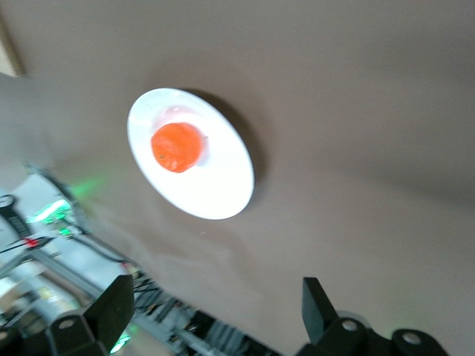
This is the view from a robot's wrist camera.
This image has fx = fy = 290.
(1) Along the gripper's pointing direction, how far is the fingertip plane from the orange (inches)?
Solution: 9.6 inches.
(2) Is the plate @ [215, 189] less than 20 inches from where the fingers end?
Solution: Yes.
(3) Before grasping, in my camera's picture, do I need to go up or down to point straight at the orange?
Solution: Needs to go up.
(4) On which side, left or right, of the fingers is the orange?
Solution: Hmm, left.
